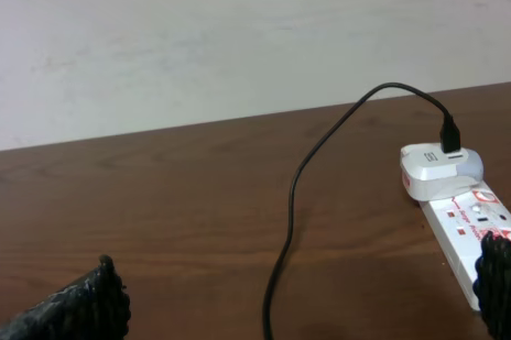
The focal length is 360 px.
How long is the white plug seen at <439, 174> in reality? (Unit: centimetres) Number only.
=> 7
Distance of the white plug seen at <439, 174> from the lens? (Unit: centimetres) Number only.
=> 32
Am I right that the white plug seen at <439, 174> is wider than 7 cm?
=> no
